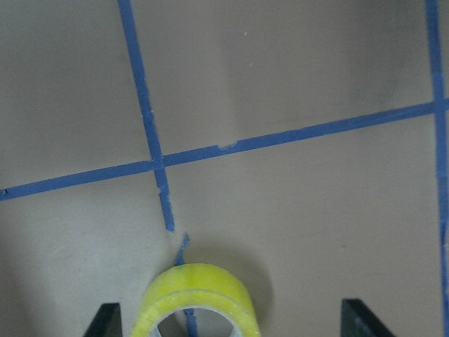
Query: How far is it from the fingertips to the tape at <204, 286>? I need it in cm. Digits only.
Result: 13.6
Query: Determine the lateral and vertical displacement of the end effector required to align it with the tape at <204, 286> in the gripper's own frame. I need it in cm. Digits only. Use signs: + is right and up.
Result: [-1.1, -4.3]
